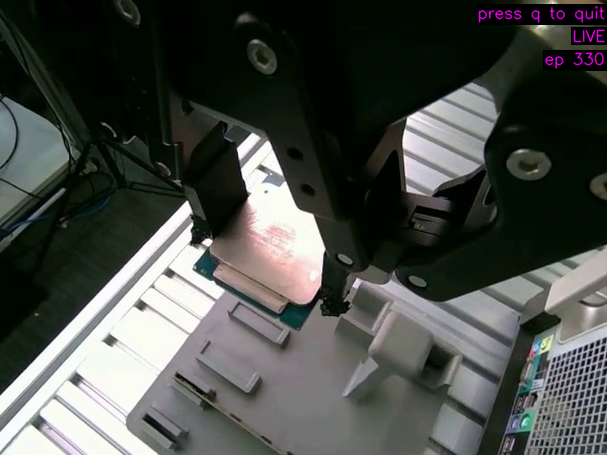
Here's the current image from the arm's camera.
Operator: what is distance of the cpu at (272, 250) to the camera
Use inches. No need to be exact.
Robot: 6 inches
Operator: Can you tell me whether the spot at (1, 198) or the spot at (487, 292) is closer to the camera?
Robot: the spot at (487, 292)
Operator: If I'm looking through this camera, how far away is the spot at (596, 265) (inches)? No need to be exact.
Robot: 12 inches
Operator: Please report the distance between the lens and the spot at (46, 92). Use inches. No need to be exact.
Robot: 45 inches
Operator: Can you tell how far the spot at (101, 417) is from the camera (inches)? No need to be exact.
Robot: 13 inches
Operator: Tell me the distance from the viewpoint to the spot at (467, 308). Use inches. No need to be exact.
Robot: 16 inches
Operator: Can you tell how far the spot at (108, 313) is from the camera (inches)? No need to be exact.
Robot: 15 inches
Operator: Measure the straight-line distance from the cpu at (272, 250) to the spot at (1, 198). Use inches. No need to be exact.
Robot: 56 inches
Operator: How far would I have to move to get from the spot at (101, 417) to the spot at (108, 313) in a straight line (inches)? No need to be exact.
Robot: 4 inches
